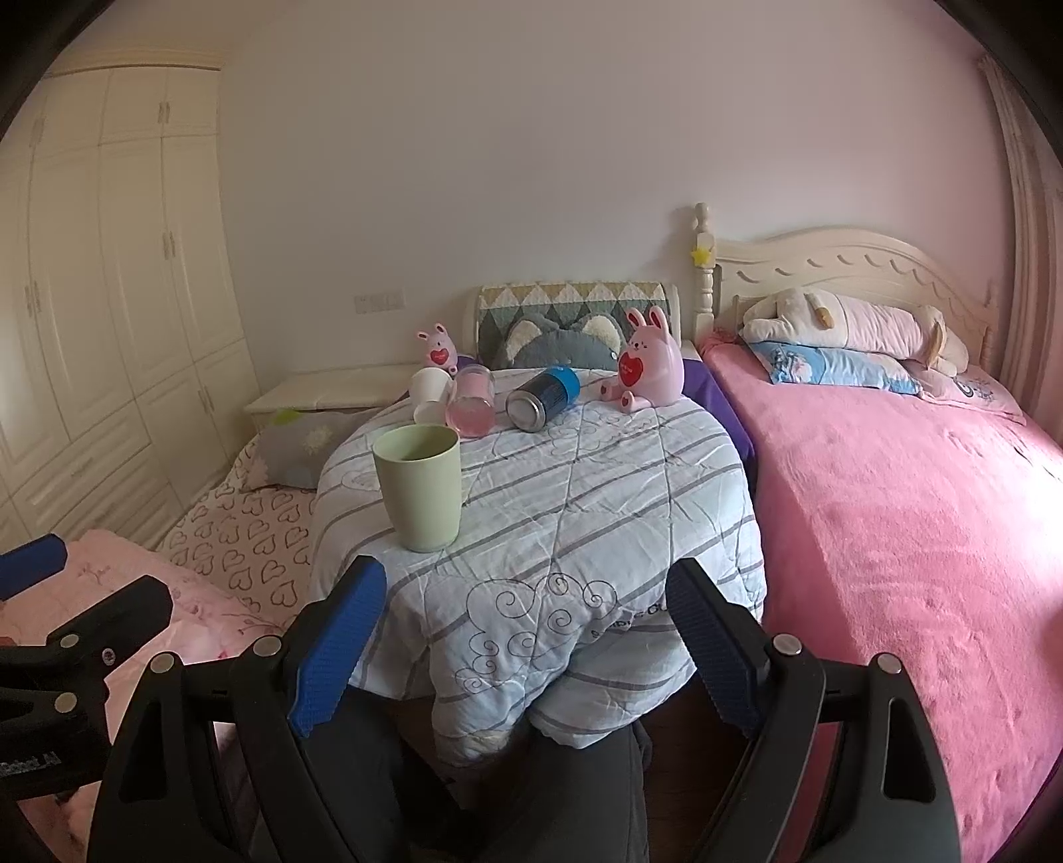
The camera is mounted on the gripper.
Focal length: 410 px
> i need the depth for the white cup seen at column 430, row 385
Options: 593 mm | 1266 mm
593 mm
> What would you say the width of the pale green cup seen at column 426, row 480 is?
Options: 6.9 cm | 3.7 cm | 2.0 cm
6.9 cm
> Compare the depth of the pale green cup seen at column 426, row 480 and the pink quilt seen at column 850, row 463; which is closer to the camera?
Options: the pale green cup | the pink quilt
the pale green cup
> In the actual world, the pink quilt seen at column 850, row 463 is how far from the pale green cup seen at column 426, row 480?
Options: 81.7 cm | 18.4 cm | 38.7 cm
81.7 cm
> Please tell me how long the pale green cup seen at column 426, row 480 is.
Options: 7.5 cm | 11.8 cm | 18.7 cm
11.8 cm
